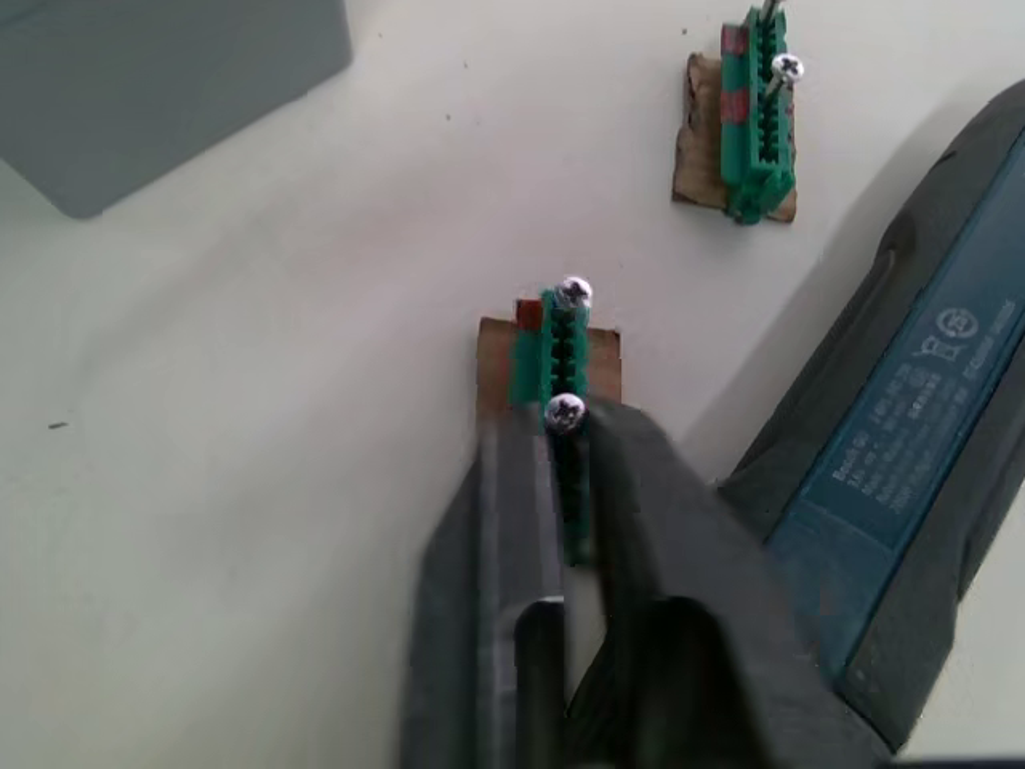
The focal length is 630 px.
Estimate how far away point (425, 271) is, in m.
0.13
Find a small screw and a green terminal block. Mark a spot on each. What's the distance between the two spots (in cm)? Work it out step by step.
Small screw: pixel (564, 412), depth ≈ 9.7 cm
Green terminal block: pixel (756, 164), depth ≈ 12.2 cm
Offset across the image ≈ 6.2 cm
Depth offset = 12.2 − 9.7 = 2.5 cm
Straight-line distance = √(offset across the image² + depth offset²) = √(6.2² + 2.5²) = 6.7 cm
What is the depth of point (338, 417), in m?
0.12
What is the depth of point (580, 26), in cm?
14.9
